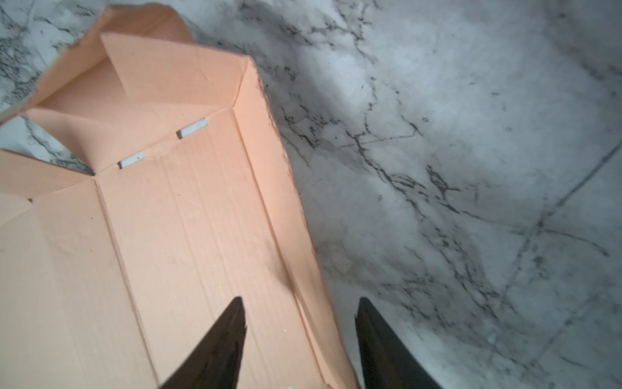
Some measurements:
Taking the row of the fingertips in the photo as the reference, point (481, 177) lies above it.
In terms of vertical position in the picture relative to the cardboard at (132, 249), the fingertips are further down.
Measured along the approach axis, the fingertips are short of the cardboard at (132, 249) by 1.6 inches.
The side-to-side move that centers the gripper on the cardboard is 4.1 inches to the left.
